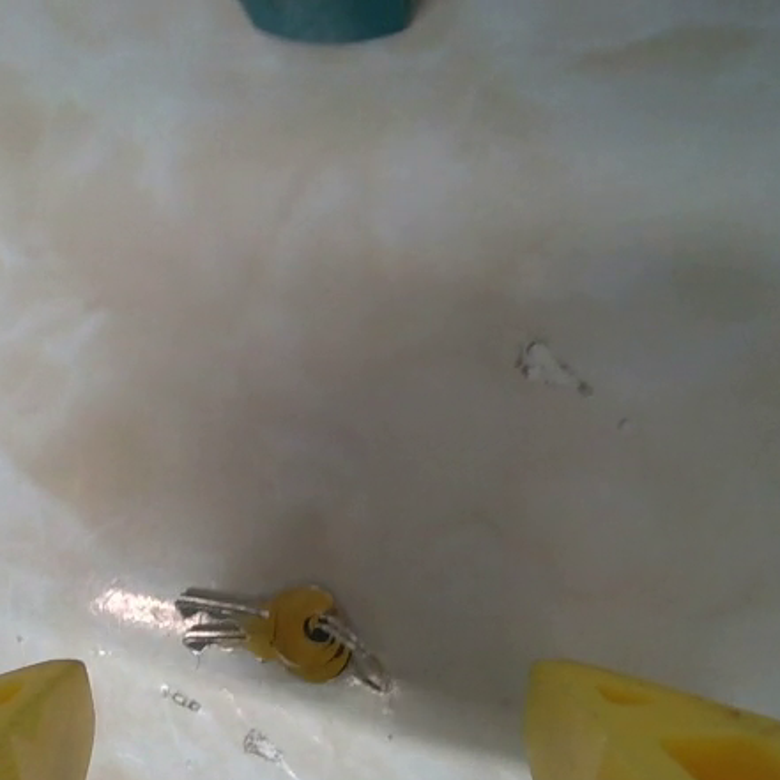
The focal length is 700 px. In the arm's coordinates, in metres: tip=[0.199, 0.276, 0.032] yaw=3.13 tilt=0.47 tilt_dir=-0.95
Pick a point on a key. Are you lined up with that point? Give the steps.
Key: at (280, 632)
Where the gripper would land: (348, 632)
Gap right in the picture ≈ -0.012 m
Gap up in the picture ≈ -0.001 m
Picture right, in the arm's axes = (cos(yaw), sin(yaw)) = (cos(3.13), sin(3.13)) = (-1.000, 0.012)
Picture up, in the arm's axes = (-sin(yaw), cos(yaw)) = (-0.012, -1.000)
Move = gap right · picture right + gap up · picture up = -0.012 · (-1.000, 0.012) + (-0.001) · (-0.012, -1.000) = (0.012, 0.001) m
Goal = tip + move = (0.199, 0.276) + (0.012, 0.001) = (0.211, 0.277) m
Distance to move = √(0.012² + 0.001²) = 0.012 m
Lined up (within 0.02 m)? 0.012 < 0.02, so yes
